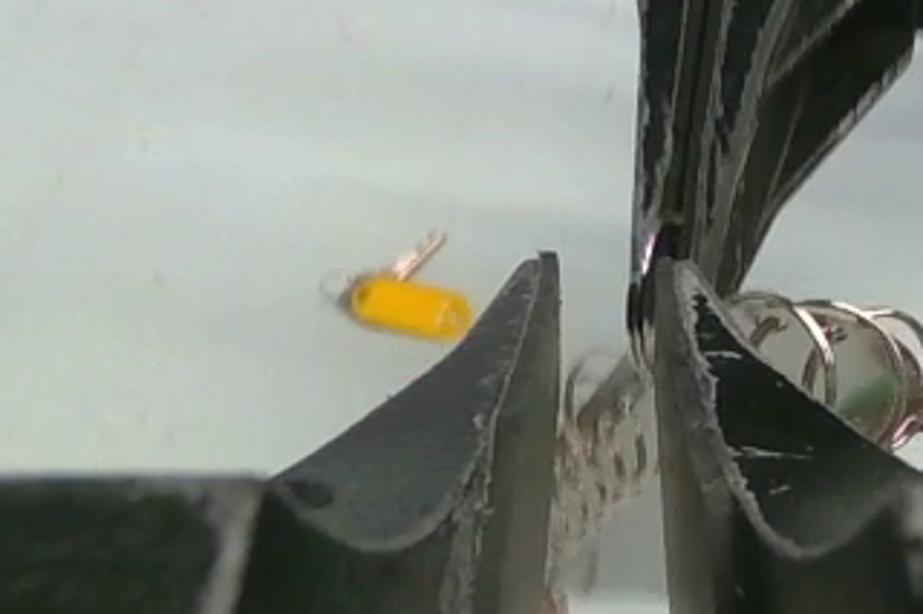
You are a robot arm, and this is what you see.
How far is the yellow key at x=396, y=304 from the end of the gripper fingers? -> From the fingertips, the distance to the yellow key at x=396, y=304 comes to 12.4 in.
